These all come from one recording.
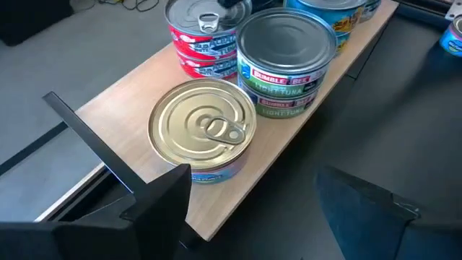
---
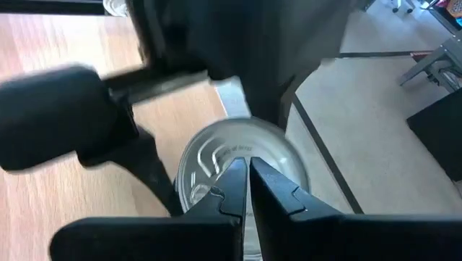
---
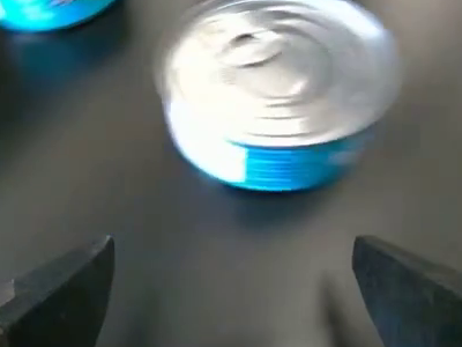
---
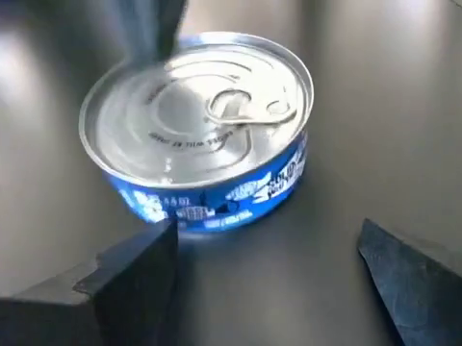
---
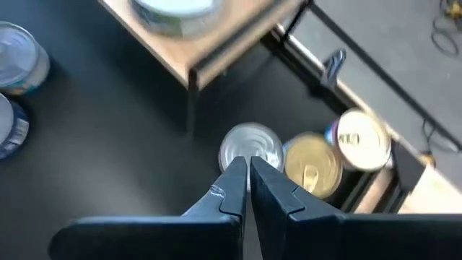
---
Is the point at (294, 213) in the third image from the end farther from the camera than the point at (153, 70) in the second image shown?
yep
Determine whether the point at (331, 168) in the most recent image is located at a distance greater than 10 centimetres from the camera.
yep
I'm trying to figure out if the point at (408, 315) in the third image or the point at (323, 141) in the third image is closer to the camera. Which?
point at (408, 315) in the third image
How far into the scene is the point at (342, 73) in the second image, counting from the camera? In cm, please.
214.9
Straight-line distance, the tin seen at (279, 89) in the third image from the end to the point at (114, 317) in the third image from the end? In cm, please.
9.5
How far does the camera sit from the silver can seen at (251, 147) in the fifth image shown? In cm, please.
31.7
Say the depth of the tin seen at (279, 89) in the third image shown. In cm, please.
13.0
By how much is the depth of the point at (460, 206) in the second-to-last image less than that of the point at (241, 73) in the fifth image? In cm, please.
26.7
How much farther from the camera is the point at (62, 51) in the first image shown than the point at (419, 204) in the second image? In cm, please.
30.6
